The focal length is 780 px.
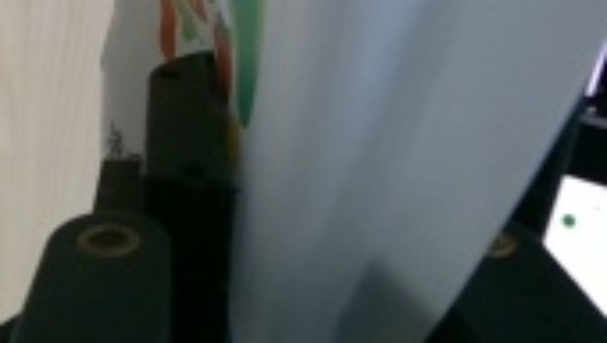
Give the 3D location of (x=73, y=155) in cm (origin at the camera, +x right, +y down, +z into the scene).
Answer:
(-9.7, -0.6, 32.0)

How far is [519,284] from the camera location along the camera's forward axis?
0.072 metres

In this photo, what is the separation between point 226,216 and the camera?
8.2cm

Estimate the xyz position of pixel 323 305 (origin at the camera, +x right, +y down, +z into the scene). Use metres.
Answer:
(0.002, 0.012, 0.076)

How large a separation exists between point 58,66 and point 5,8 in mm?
43

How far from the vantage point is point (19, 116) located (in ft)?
0.902

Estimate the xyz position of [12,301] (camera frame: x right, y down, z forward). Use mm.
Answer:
(-118, 53, 309)

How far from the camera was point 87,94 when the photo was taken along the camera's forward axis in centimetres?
31.5

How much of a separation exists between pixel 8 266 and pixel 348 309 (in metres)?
0.255

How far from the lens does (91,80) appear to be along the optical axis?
1.030 feet

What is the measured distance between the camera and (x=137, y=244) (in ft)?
0.237

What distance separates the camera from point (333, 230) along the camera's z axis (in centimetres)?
7.0

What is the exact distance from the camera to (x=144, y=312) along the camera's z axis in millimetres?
64

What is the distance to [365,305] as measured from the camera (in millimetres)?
75

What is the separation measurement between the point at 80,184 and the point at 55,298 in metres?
0.278
